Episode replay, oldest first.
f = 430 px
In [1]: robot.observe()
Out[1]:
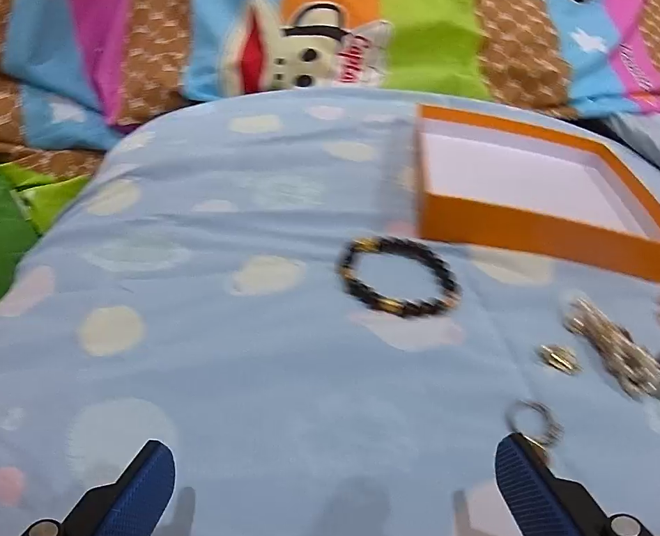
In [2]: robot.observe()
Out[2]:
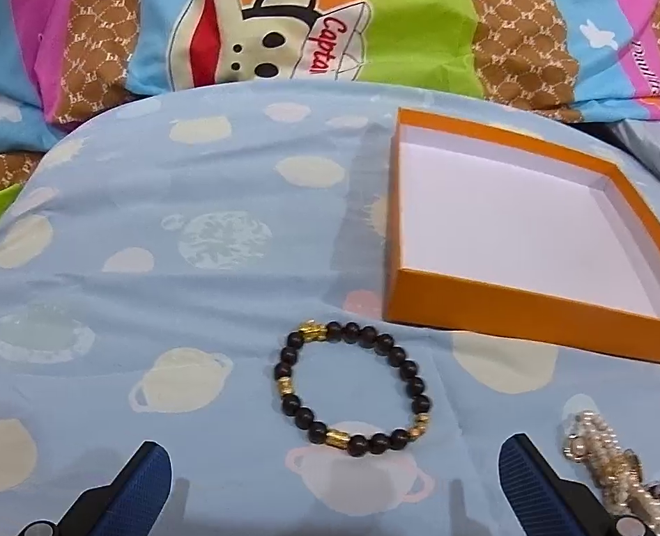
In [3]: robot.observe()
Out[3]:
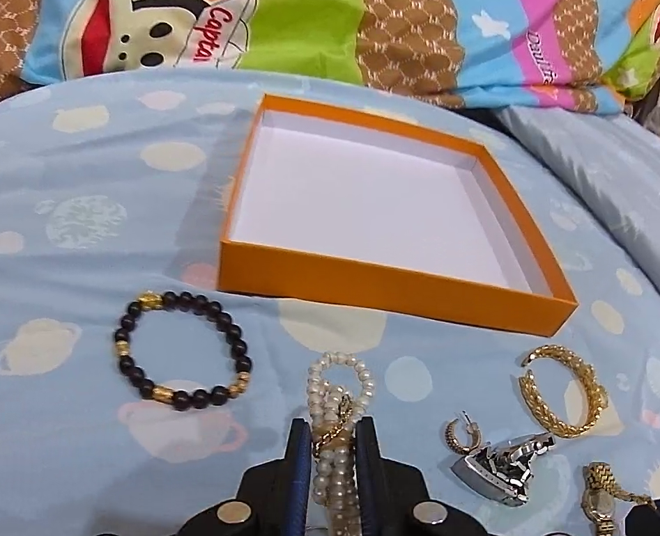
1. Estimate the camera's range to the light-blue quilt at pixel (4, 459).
Roughly 4.8 inches.
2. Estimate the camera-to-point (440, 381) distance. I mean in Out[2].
I'd say 6.9 inches.
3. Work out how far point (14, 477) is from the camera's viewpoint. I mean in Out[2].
4.8 inches from the camera.
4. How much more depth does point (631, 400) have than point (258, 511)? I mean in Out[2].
My estimate is 1.7 inches.
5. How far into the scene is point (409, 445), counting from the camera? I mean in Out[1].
The camera is 6.1 inches from point (409, 445).
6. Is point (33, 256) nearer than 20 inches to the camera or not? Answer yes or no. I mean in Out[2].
yes
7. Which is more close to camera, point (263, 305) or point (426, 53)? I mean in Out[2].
The nearer one is point (263, 305).
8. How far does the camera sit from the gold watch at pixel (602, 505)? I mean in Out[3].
Somewhere near 6.5 inches.
